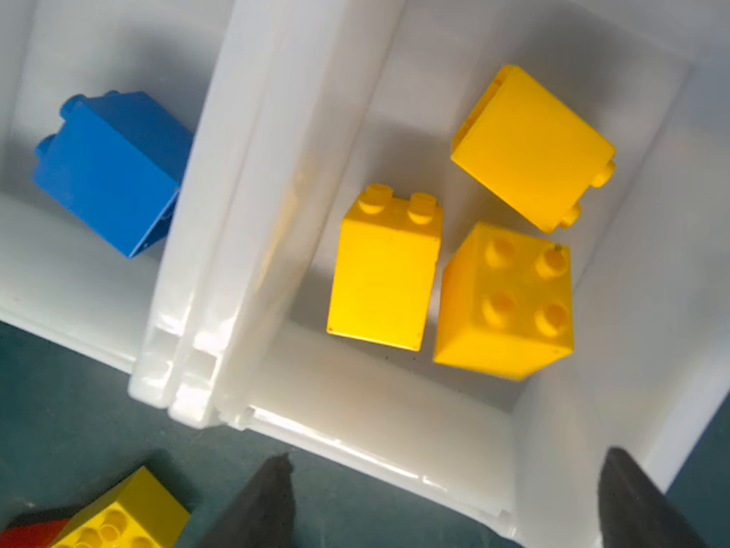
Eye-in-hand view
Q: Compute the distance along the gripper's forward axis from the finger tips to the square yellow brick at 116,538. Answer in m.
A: Estimated 0.068 metres.
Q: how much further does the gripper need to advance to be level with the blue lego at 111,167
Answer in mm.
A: Roughly 80 millimetres ahead of the tips.
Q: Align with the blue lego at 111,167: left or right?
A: Left, as far as I can tell.
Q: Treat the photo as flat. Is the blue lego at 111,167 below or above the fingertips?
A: In the photo, the blue lego at 111,167 is above the fingertips.
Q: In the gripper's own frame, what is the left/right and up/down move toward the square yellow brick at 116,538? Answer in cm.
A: The in-plane displacement from the gripper axis to the square yellow brick at 116,538 amounts to 13.7 centimetres left and 12.1 centimetres down.
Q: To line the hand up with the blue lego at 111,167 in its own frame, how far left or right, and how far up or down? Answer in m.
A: In the gripper frame, pointing the fingers straight at the blue lego at 111,167 calls for a shift of 0.101 metres left and 0.034 metres up.
